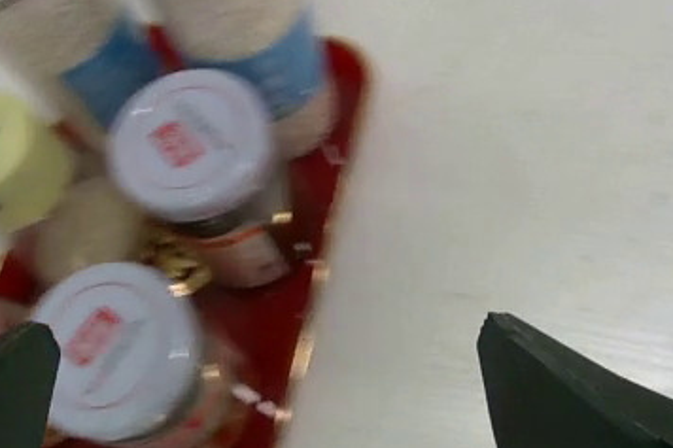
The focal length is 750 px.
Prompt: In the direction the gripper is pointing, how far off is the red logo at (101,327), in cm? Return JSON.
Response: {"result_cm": 5}

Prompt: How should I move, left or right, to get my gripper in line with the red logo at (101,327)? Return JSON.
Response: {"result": "left"}

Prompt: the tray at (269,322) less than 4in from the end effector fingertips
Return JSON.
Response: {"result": false}

